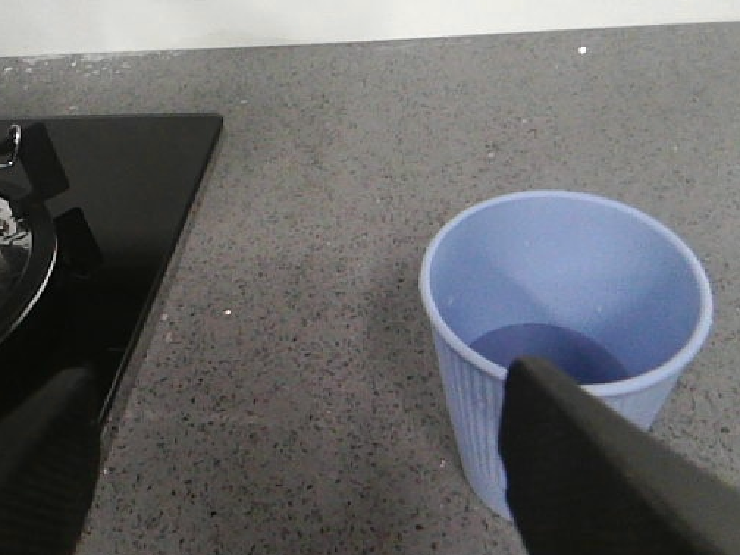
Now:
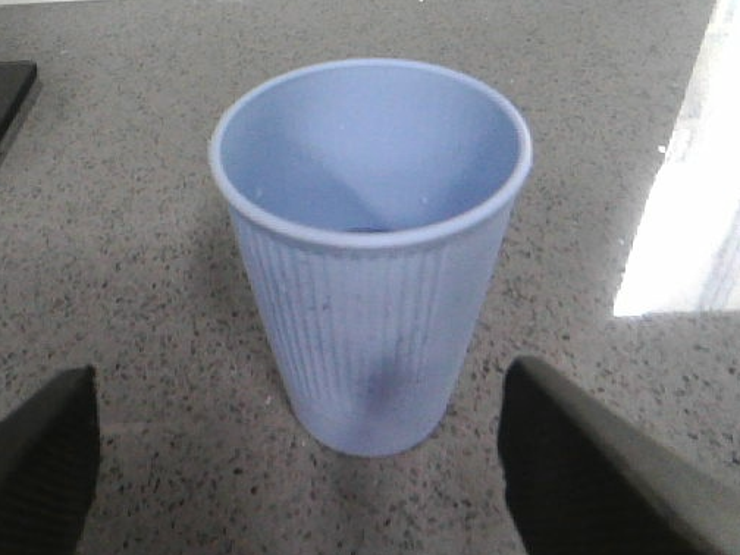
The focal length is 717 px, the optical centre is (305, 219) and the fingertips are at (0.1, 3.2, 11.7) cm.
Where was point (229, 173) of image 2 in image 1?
[433, 289]
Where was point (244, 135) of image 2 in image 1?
[448, 254]
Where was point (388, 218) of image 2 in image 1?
[561, 320]
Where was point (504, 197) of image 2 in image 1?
[684, 359]
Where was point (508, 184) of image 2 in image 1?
[688, 345]
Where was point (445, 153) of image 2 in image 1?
[623, 278]
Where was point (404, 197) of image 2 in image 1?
[580, 306]
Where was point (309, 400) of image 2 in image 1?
[483, 476]
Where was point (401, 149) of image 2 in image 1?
[581, 267]
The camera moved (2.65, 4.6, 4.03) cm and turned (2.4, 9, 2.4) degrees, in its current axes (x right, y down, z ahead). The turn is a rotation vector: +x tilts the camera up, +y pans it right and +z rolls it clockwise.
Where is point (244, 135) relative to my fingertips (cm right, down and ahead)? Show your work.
Same point in image 1: (448, 254)
Lens distortion: small
Without the rotation = (448, 254) rotated by (-2.4, -9, -2.4) degrees = (336, 280)
Parallax in y = 280 - 135 = 145 px
Pixels from centre = 280 - 219 = 61 px
Depth = (focal length * move down - pixels from centre * move ahead) / parallax = (717 * 4.6 - 61 * 4.03) / 145 = (3298.2 - 245.83) / 145 = 3052.37 / 145 = 21.1 cm
Right of the camera = (x - centre x) * depth / focal length = (244 - 305) * 21.1 / 717 = -1.8 cm
Down from the camera = (y - centre y) * depth / focal length = (135 - 219) * 21.1 / 717 = -2.5 cm
Offset = (right, down, depth) - fingertips = (-1.8, -2.5, 21.1) - (0.1, 3.2, 11.7) = (-1.9, -5.7, 9.4) cm
Between the fingers? no
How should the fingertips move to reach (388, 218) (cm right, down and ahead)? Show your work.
Same point in image 1: (561, 320)
Lens distortion: small
Without the rotation = (561, 320) rotated by (-2.4, -9, -2.4) degrees = (445, 338)
Parallax in y = 338 - 218 = 120 px
Pixels from centre = 338 - 219 = 119 px
Depth = (focal length * move down - pixels from centre * move ahead) / parallax = (717 * 4.6 - 119 * 4.03) / 120 = (3298.2 - 479.57) / 120 = 2818.63 / 120 = 23.5 cm
Right of the camera = (x - centre x) * depth / focal length = (388 - 305) * 23.5 / 717 = 2.7 cm
Down from the camera = (y - centre y) * depth / focal length = (218 - 219) * 23.5 / 717 = 0.0 cm
Offset = (right, down, depth) - fingertips = (2.7, 0.0, 23.5) - (0.1, 3.2, 11.7) = (2.6, -3.2, 11.8) cm
Between the fingers? no
